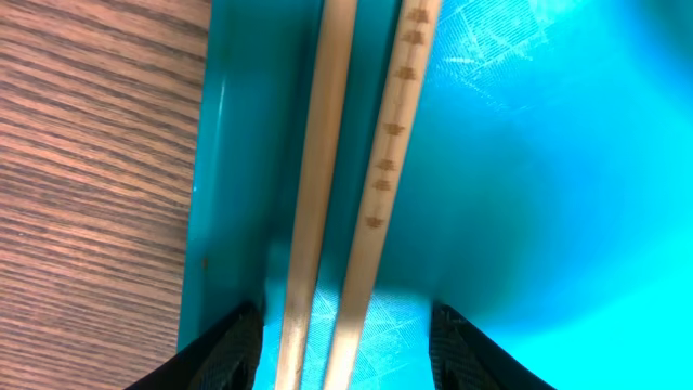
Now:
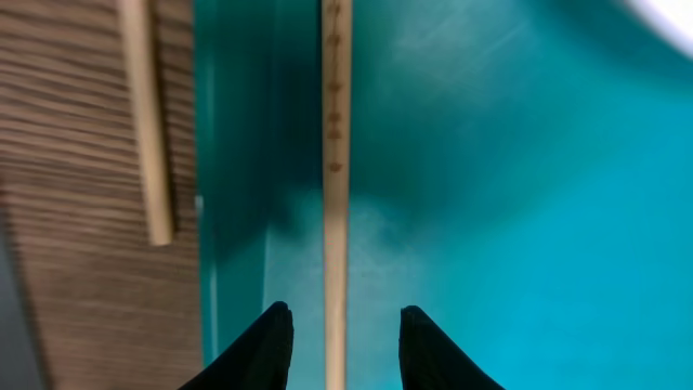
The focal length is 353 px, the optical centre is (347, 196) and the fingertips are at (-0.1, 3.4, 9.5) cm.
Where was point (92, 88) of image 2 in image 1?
[74, 88]
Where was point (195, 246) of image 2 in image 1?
[179, 280]
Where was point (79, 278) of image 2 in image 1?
[42, 300]
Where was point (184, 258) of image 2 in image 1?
[164, 292]
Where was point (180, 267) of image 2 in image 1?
[157, 301]
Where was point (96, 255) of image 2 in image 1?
[65, 279]
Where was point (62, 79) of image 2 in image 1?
[43, 75]
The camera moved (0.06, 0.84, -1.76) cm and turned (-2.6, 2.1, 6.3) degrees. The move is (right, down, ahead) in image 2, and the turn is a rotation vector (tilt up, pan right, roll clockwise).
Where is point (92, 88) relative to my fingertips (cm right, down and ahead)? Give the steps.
Match in image 1: (74, 88)
Lens distortion: small
With the camera's turn undone = (74, 88) rotated by (2.6, -2.1, -6.3) degrees = (37, 100)
Shift in x = 37 - 92 = -55 px
Pixels from centre = 37 - 347 = -310 px
Depth = (focal length * move right - pixels from centre * move ahead) / shift = (353 * 0.06 - (-310) * (-1.76)) / (-55) = (21.18 - 545.6) / (-55) = -524.42 / (-55) = 9.5 cm
Right of the camera = (x - centre x) * depth / focal length = (92 - 347) * 9.5 / 353 = -6.9 cm
Down from the camera = (y - centre y) * depth / focal length = (88 - 196) * 9.5 / 353 = -2.9 cm
From the fingertips = (right, down, depth) - fingertips = (-6.9, -2.9, 9.5) - (-0.1, 3.4, 9.5) = (-6.8, -6.3, 0.0) cm
Between the fingers? no
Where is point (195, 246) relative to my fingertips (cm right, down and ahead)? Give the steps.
Match in image 1: (179, 280)
Lens distortion: small
With the camera's turn undone = (179, 280) rotated by (2.6, -2.1, -6.3) degrees = (174, 283)
Shift in y = 283 - 246 = 37 px
Pixels from centre = 283 - 196 = 87 px
Depth = (focal length * move down - pixels from centre * move ahead) / shift = (353 * 0.84 - 87 * (-1.76)) / 37 = (296.52 - (-153.12)) / 37 = 449.64 / 37 = 12.2 cm
Right of the camera = (x - centre x) * depth / focal length = (195 - 347) * 12.2 / 353 = -5.3 cm
Down from the camera = (y - centre y) * depth / focal length = (246 - 196) * 12.2 / 353 = 1.7 cm
From the fingertips = (right, down, depth) - fingertips = (-5.3, 1.7, 12.2) - (-0.1, 3.4, 9.5) = (-5.2, -1.7, 2.7) cm
Between the fingers? no
